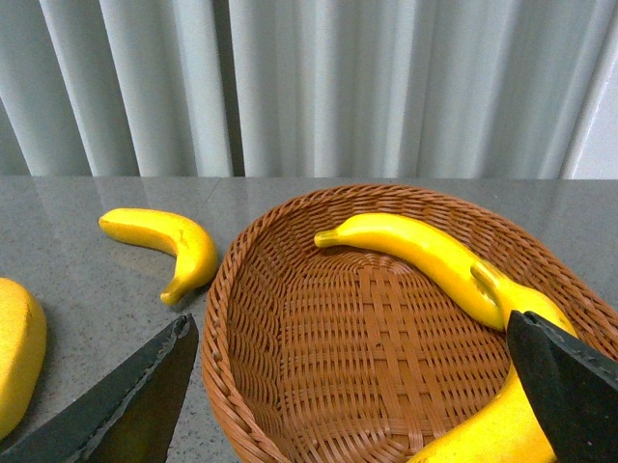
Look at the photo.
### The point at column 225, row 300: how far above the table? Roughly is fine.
~0.06m

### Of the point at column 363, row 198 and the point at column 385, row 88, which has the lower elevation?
the point at column 363, row 198

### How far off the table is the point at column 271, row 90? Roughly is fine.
~0.13m

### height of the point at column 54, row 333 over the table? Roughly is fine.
~0.00m

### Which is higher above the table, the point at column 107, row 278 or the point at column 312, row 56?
the point at column 312, row 56

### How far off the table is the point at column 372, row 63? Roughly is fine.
~0.17m

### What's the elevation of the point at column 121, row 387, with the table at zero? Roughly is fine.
~0.16m

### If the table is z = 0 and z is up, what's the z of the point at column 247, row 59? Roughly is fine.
~0.18m

